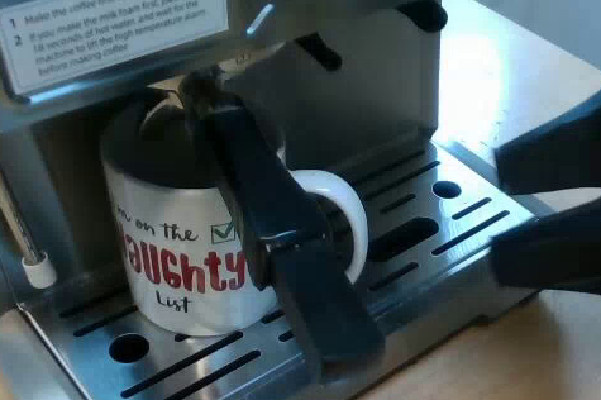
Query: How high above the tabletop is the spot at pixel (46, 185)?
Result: 124 millimeters
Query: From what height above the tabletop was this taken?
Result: 356 millimeters
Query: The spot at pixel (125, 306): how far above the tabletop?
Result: 56 millimeters
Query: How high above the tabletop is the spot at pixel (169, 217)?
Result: 135 millimeters
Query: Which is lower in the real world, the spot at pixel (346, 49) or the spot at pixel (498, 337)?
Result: the spot at pixel (498, 337)
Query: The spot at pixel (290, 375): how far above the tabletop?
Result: 54 millimeters
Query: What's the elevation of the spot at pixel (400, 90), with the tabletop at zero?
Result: 96 millimeters
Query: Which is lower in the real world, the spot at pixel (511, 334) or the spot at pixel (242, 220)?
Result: the spot at pixel (511, 334)
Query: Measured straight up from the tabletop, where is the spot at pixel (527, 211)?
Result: 56 millimeters
